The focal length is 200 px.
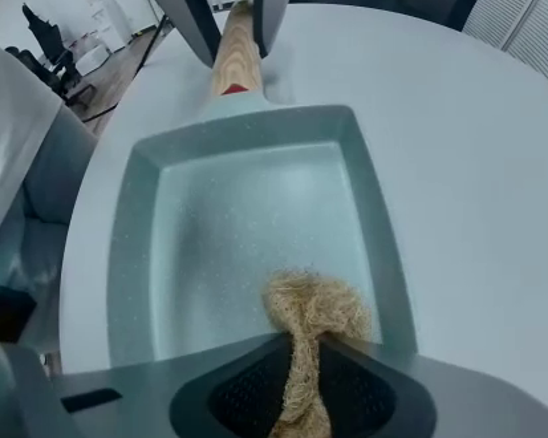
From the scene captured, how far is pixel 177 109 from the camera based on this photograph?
17.9 centimetres

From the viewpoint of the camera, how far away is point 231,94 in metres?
0.120

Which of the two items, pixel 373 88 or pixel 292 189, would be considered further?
pixel 373 88

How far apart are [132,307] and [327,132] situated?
0.171 m

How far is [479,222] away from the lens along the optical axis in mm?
96

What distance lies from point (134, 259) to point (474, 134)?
11.32 inches

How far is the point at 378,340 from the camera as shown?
97 millimetres

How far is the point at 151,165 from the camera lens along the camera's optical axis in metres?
0.144

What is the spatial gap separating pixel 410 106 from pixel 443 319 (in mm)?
172

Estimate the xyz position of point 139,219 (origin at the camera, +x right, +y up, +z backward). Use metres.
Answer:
(-0.092, 0.001, -0.129)

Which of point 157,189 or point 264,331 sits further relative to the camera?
point 157,189

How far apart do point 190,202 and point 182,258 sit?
1.49 inches

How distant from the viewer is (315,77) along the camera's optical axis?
0.166 metres

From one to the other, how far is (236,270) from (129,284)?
0.237 ft

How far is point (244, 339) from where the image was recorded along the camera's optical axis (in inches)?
3.95

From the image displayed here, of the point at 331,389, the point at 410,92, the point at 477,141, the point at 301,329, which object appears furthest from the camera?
the point at 410,92

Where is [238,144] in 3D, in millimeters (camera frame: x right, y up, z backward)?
(-25, 51, -137)

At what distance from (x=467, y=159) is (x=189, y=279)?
224 mm

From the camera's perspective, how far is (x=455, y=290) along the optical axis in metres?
0.084

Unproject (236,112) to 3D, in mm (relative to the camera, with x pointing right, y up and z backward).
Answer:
(-24, 66, -121)

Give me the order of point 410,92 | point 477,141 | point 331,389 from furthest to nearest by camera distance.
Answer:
point 410,92, point 477,141, point 331,389

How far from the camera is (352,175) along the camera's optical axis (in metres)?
0.121

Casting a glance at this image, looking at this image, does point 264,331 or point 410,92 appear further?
point 410,92
